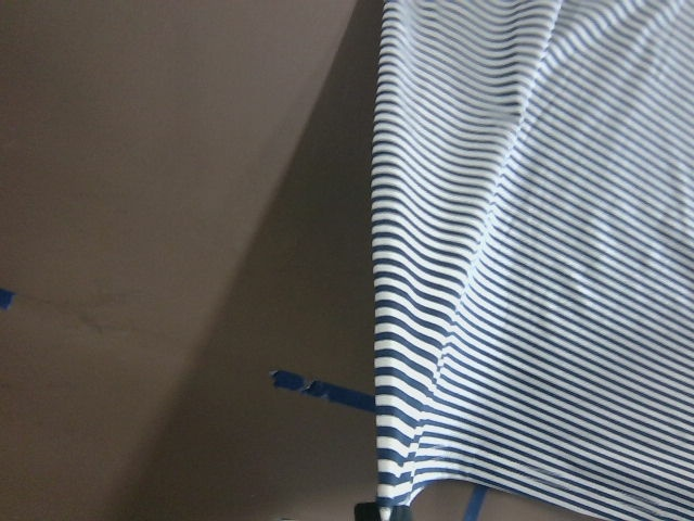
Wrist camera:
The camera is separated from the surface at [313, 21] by 291 millimetres.
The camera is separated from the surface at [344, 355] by 295 millimetres.
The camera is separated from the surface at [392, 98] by 280 millimetres.
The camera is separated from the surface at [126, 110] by 273 millimetres.
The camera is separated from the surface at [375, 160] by 252 millimetres.
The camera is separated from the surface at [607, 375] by 326 millimetres.
